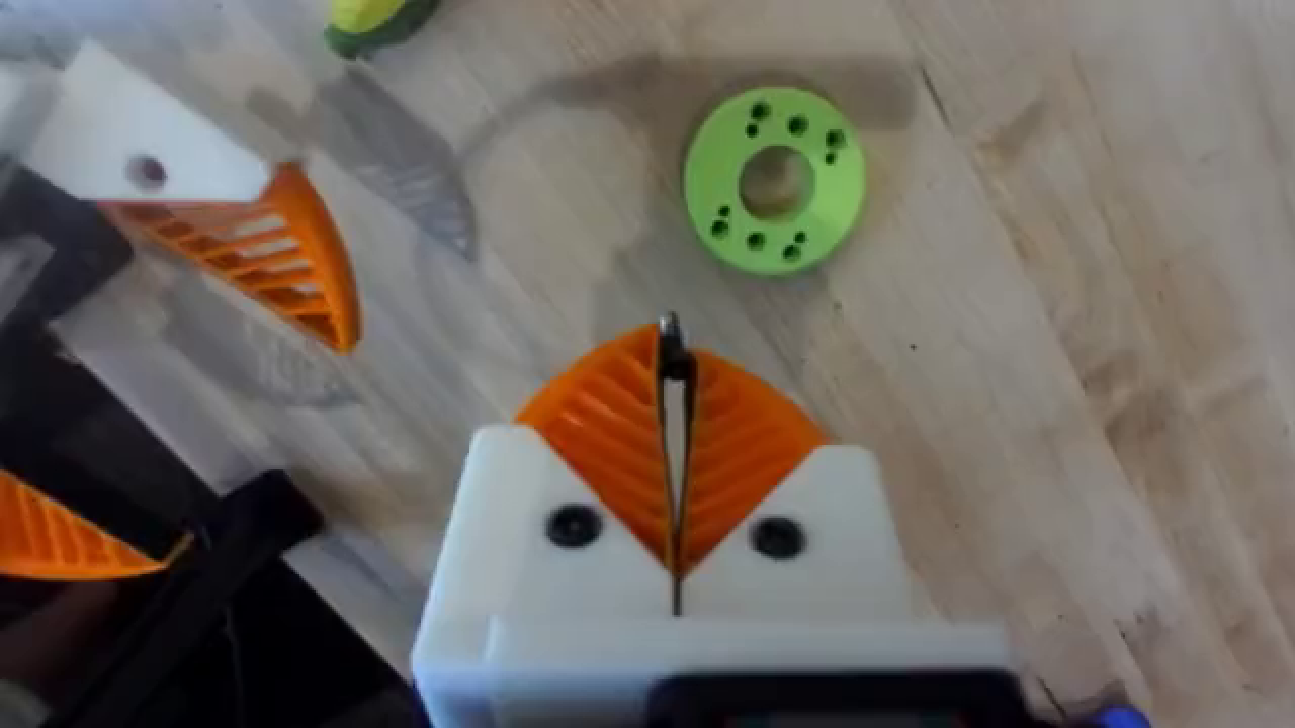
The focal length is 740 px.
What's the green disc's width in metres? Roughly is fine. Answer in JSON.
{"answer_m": 0.09}
